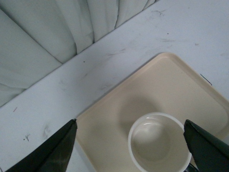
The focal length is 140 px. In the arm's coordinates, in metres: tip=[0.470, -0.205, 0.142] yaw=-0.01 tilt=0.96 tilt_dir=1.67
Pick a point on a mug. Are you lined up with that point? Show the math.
Mug: pixel (159, 143)
Where the gripper would land if it went straight down: (131, 136)
Gap right in the picture ≈ 0.053 m
Gap up in the picture ≈ -0.006 m
Picture right, in the arm's axes = (cos(yaw), sin(yaw)) = (cos(-0.01), sin(-0.01)) = (1.000, -0.010)
Picture up, in the arm's axes = (-sin(yaw), cos(yaw)) = (0.010, 1.000)
Move = gap right × picture right + gap up × picture up = 0.053 × (1.000, -0.010) + (-0.006) × (0.010, 1.000) = (0.053, -0.007) m
Goal = tip + move = (0.470, -0.205) + (0.053, -0.007) = (0.523, -0.212) m
Distance to move = √(0.053² + (-0.007)²) = 0.053 m
Lined up (within 0.02 m)? 0.053 ≥ 0.02, so no
